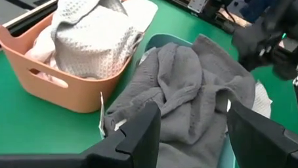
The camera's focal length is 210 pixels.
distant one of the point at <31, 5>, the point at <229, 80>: point at <31, 5>
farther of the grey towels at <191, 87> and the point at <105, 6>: point at <105, 6>
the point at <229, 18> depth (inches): 31.3
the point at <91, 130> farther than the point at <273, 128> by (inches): 12.5
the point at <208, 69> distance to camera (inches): 14.6
